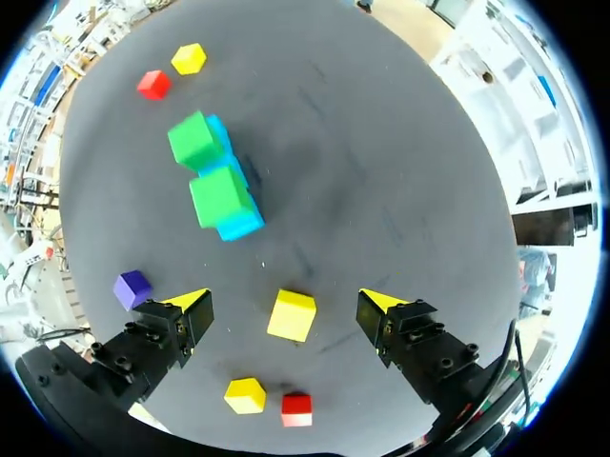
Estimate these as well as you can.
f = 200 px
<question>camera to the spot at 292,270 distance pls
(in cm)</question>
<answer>17 cm</answer>
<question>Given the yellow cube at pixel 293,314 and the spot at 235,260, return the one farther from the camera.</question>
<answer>the spot at 235,260</answer>
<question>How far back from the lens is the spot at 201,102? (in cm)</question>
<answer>18 cm</answer>
